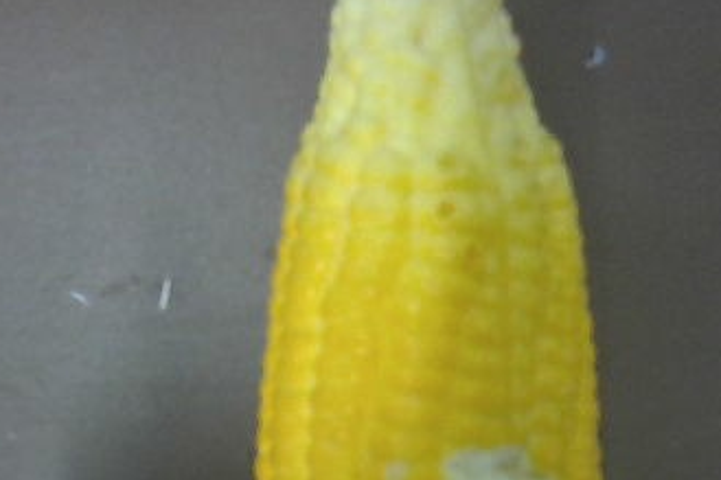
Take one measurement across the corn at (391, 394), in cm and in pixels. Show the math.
Real size ≈ 4.3 cm
Endpoints: (259, 394), (597, 394)
Size in pixels = 597 - 259 = 338 px
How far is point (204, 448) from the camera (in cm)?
16.2
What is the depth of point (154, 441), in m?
0.161
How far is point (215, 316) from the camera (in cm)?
15.7
